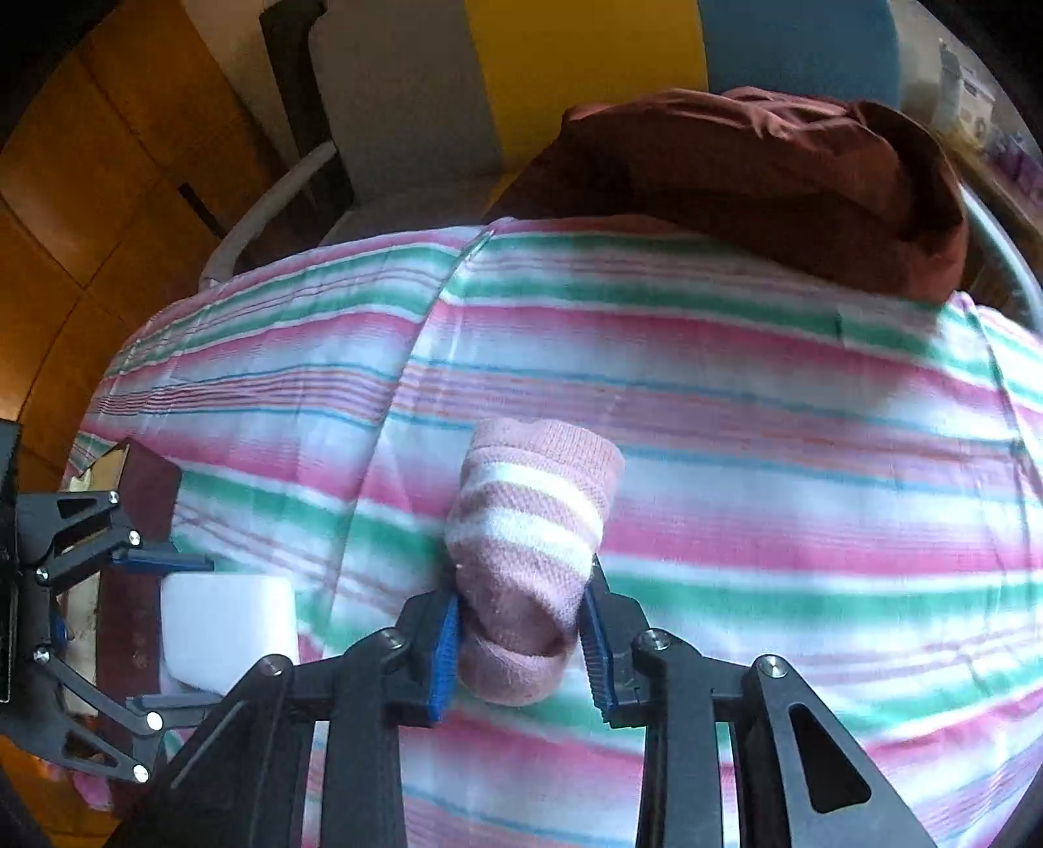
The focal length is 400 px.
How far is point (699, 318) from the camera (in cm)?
16.6
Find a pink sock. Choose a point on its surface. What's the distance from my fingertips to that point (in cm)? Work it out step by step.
Where the fingertips would meet: at (524, 565), depth ≈ 12.9 cm
Pink sock: at (538, 487), depth ≈ 9.6 cm
Ahead = object depth - fingertip depth = 9.6 - 12.9 = -3.3 cm
Right of the fingertips ≈ 0.3 cm
Down from the fingertips ≈ -2.9 cm
Straight-line distance = √(ahead² + right² + down²) = √((-3.3)² + 0.3² + (-2.9)²) = 4.4 cm
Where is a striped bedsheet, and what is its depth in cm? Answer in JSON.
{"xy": [827, 499], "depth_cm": 12.0}
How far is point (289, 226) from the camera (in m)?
0.688
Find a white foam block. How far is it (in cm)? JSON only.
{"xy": [236, 614], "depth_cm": 13.7}
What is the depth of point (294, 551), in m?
0.165
